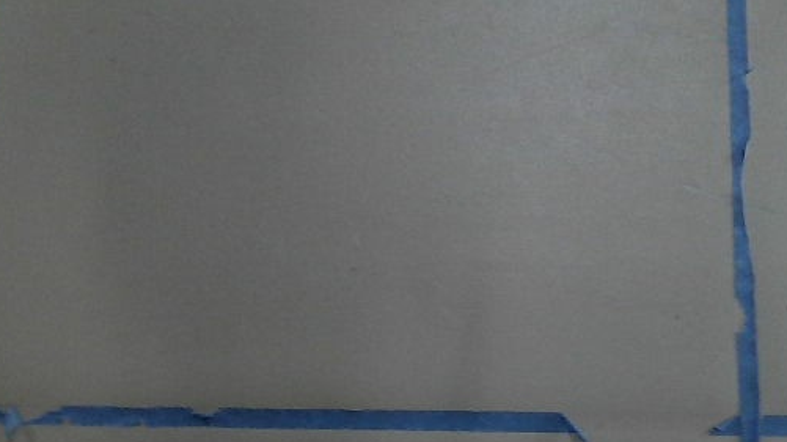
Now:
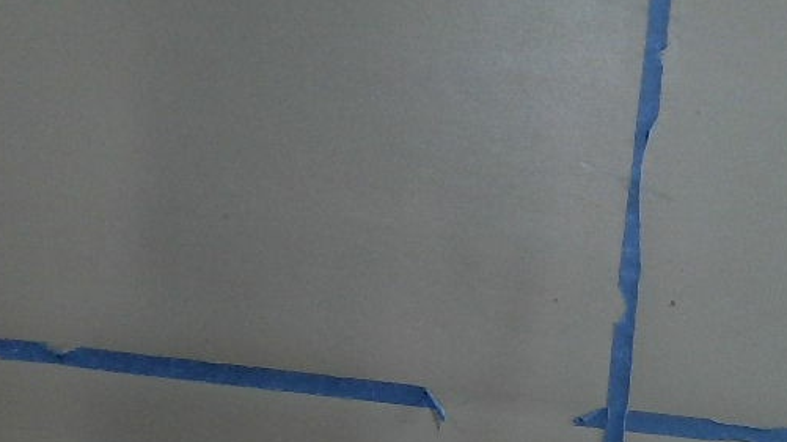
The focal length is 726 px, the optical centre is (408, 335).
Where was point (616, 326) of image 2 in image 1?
[738, 335]
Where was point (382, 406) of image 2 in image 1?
[522, 436]
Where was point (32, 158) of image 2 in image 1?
[162, 232]
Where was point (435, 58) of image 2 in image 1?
[534, 103]
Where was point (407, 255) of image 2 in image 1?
[529, 288]
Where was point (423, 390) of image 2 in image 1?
[560, 416]
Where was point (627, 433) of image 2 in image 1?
[763, 438]
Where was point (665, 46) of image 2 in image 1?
[747, 71]
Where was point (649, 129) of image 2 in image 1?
[744, 148]
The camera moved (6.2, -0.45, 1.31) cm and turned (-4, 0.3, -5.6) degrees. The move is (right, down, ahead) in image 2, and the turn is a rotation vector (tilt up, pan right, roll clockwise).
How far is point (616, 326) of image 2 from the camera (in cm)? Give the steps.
Match in image 1: (738, 335)
Lens distortion: small
With the camera's turn undone = (738, 335) rotated by (4, -0.3, 5.6) degrees = (735, 316)
Shift in x = 735 - 616 = 119 px
Pixels from centre = 735 - 408 = 327 px
Depth = (focal length × move right - pixels from centre × move ahead) / shift = (726 × 6.2 - 327 × 1.31) / 119 = (4501.2 - 428.37) / 119 = 4072.83 / 119 = 34.2 cm
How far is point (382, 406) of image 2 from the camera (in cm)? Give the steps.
Match in image 1: (522, 436)
Lens distortion: small
With the camera's turn undone = (522, 436) rotated by (4, -0.3, 5.6) degrees = (509, 395)
Shift in x = 509 - 382 = 127 px
Pixels from centre = 509 - 408 = 101 px
Depth = (focal length × move right - pixels from centre × move ahead) / shift = (726 × 6.2 - 101 × 1.31) / 127 = (4501.2 - 132.31) / 127 = 4368.89 / 127 = 34.4 cm
